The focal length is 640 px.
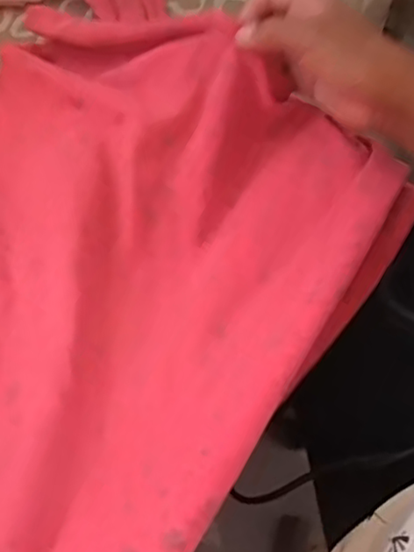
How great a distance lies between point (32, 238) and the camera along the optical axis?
419 mm

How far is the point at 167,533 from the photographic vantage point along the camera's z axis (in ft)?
0.905

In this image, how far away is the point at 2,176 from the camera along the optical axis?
45.0 centimetres

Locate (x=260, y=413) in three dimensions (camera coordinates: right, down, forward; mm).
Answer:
(26, 65, 314)

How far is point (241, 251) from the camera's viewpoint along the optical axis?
42.2 cm

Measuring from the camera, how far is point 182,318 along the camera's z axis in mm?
388

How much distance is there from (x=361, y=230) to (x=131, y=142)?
0.170 meters

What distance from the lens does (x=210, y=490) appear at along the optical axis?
0.945 ft

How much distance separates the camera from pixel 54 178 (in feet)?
1.462

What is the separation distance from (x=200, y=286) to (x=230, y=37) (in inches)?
6.91

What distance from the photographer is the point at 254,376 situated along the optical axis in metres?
0.333

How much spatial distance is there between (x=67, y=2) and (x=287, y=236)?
301 millimetres

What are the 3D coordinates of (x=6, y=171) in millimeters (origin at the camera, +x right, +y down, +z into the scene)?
(-140, -74, 452)

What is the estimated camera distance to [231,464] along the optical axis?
29.6 cm

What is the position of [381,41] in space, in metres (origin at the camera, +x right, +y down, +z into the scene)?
(0.111, -0.150, 0.397)
